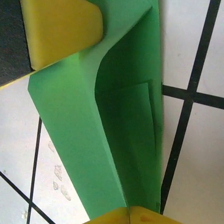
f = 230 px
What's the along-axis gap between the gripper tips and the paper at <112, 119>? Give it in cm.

Looks like 3.0 cm.

